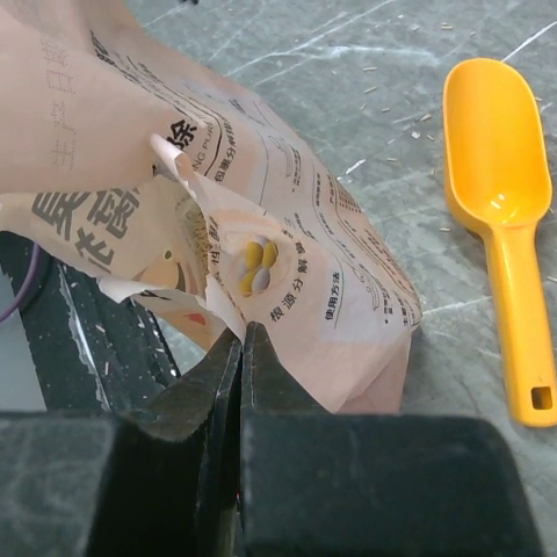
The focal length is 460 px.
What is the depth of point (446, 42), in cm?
37.3
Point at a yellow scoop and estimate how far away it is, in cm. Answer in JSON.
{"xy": [498, 180], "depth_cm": 28.7}
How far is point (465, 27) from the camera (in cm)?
37.1
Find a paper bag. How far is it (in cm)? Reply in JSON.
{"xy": [152, 173], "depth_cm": 14.4}
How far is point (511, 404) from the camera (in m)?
0.251
